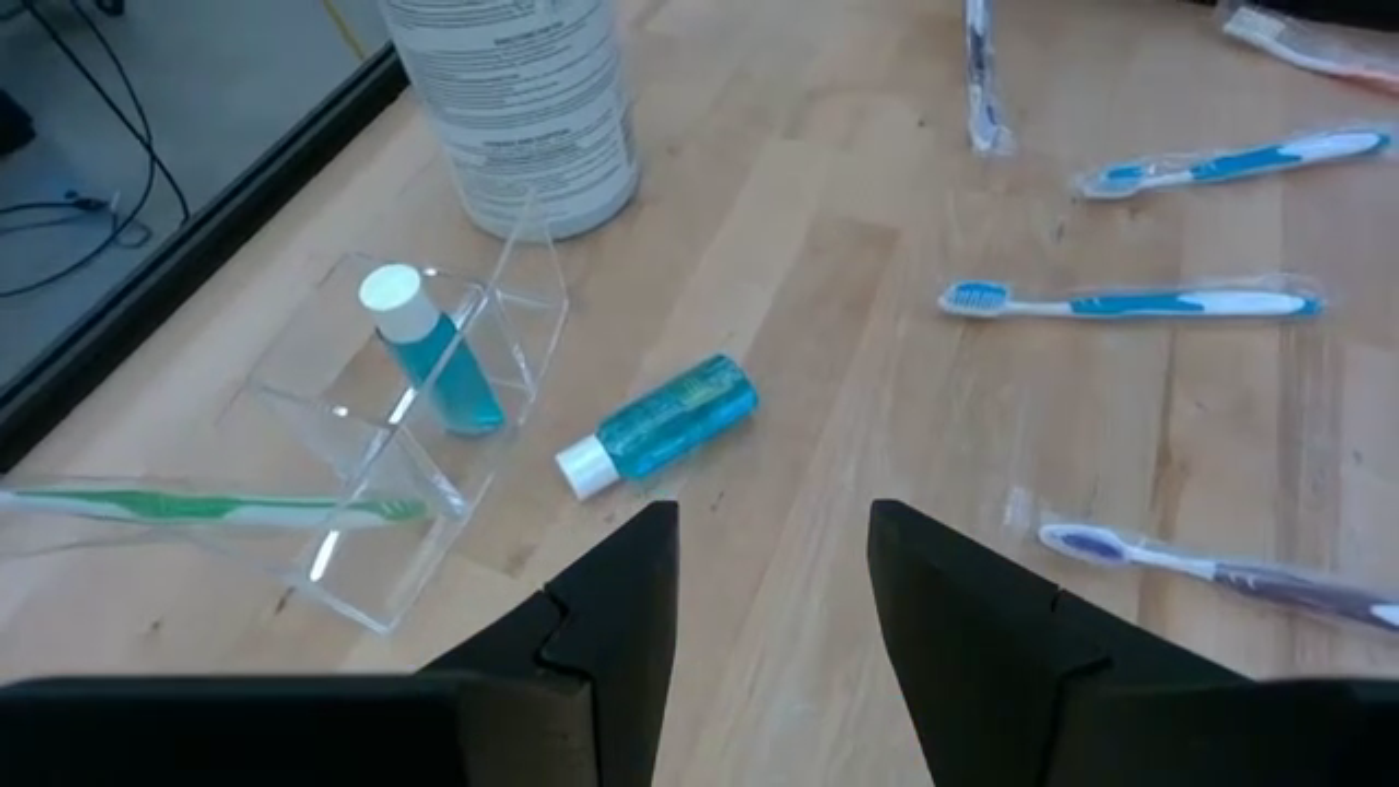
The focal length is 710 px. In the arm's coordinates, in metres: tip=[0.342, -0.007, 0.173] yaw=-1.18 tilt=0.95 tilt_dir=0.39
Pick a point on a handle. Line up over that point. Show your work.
Handle: pixel (1314, 593)
Going straight down, the gripper lands at: (737, 728)
Offset right in the picture ≈ 0.220 m
Offset up in the picture ≈ 0.043 m
Picture right, in the arm's axes = (cos(yaw), sin(yaw)) = (cos(-1.18), sin(-1.18)) = (0.381, -0.925)
Picture up, in the arm's axes = (-sin(yaw), cos(yaw)) = (0.925, 0.381)
Move = offset right * picture right + offset up * picture up = 0.220 * (0.381, -0.925) + 0.043 * (0.925, 0.381) = (0.124, -0.187) m
Goal = tip + move = (0.342, -0.007) + (0.124, -0.187) = (0.466, -0.194) m
Distance to move = sqrt(0.124^2 + (-0.187)^2) = 0.224 m
Already lined up (within 0.02 m)? 0.224 >= 0.02, so no
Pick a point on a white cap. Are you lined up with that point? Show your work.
White cap: pixel (405, 313)
Going straight down, the gripper lands at: (737, 728)
Offset right in the picture ≈ -0.116 m
Offset up in the picture ≈ 0.119 m
Picture right, in the arm's axes = (cos(yaw), sin(yaw)) = (cos(-1.18), sin(-1.18)) = (0.381, -0.925)
Picture up, in the arm's axes = (-sin(yaw), cos(yaw)) = (0.925, 0.381)
Move = offset right * picture right + offset up * picture up = -0.116 * (0.381, -0.925) + 0.119 * (0.925, 0.381) = (0.066, 0.153) m
Goal = tip + move = (0.342, -0.007) + (0.066, 0.153) = (0.408, 0.146) m
Distance to move = sqrt(0.066^2 + 0.153^2) = 0.167 m
Lined up (within 0.02 m)? 0.167 >= 0.02, so no
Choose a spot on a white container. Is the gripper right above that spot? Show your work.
White container: pixel (512, 62)
Going straight down, the gripper lands at: (737, 728)
Offset right in the picture ≈ -0.093 m
Offset up in the picture ≈ 0.244 m
Picture right, in the arm's axes = (cos(yaw), sin(yaw)) = (cos(-1.18), sin(-1.18)) = (0.381, -0.925)
Picture up, in the arm's axes = (-sin(yaw), cos(yaw)) = (0.925, 0.381)
Move = offset right * picture right + offset up * picture up = -0.093 * (0.381, -0.925) + 0.244 * (0.925, 0.381) = (0.190, 0.179) m
Goal = tip + move = (0.342, -0.007) + (0.190, 0.179) = (0.532, 0.172) m
Distance to move = sqrt(0.190^2 + 0.179^2) = 0.261 m
Lined up (within 0.02 m)? 0.261 >= 0.02, so no
